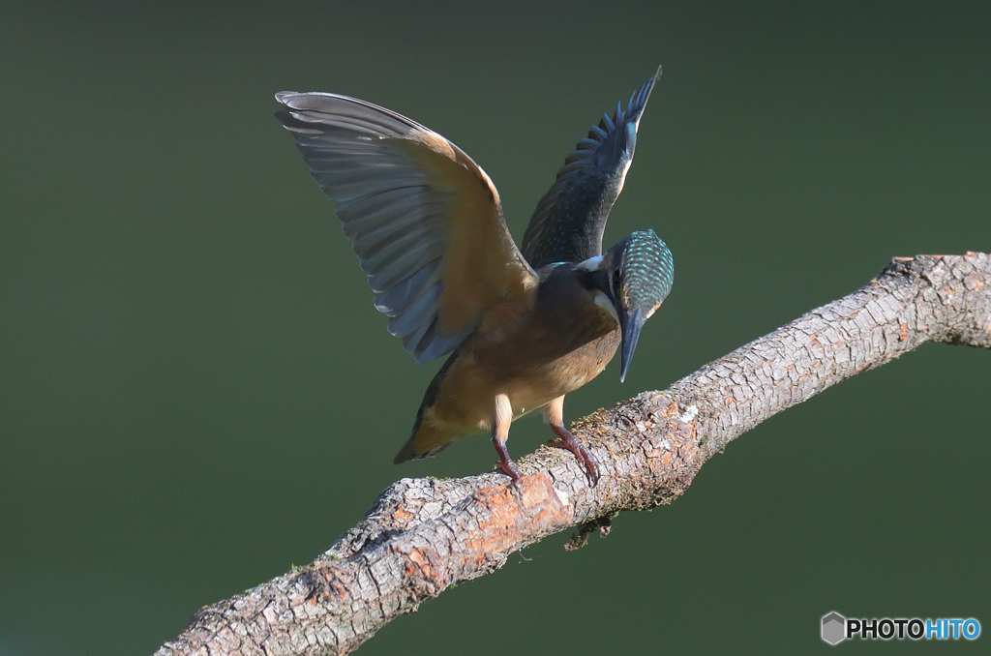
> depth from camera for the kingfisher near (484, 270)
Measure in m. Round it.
0.51 m
